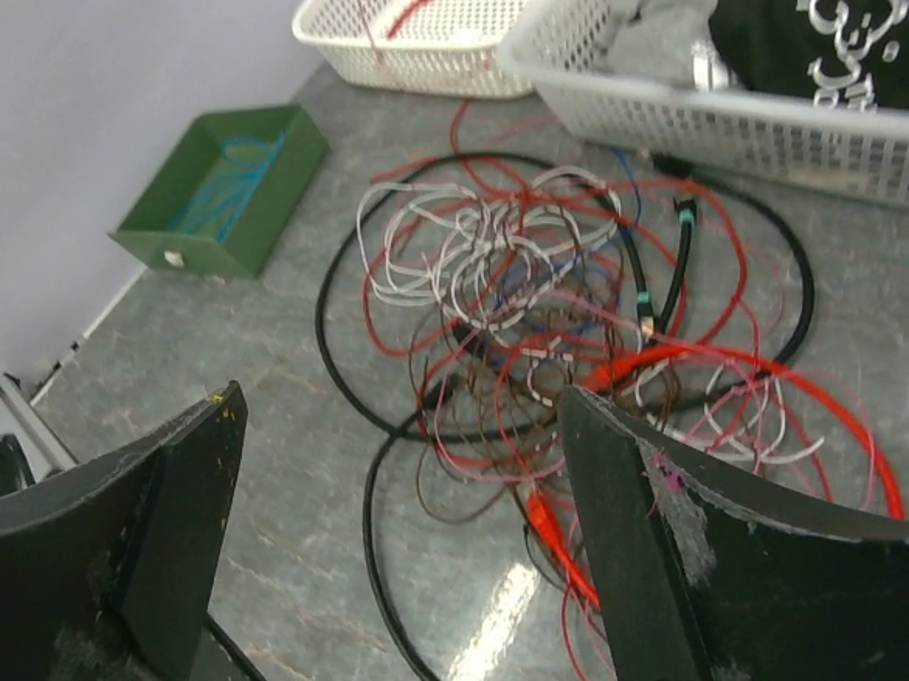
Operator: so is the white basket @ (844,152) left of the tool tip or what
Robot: no
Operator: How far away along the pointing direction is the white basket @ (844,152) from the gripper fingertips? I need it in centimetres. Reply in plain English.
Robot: Measured along the approach axis, the fingertips are short of the white basket @ (844,152) by 22.5 centimetres.
